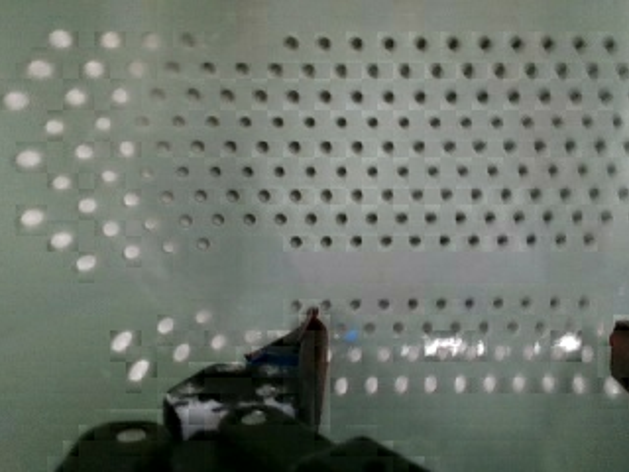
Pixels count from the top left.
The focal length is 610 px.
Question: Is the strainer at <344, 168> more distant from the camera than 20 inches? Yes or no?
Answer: No.

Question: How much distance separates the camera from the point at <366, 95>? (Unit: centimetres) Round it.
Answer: 19 centimetres.

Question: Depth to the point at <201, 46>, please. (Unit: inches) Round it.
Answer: 8 inches.

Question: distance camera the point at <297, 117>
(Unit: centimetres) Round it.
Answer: 19 centimetres.

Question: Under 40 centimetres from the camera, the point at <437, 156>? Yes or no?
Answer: Yes.

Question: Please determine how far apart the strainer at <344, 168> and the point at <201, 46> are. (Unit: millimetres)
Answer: 60 millimetres.

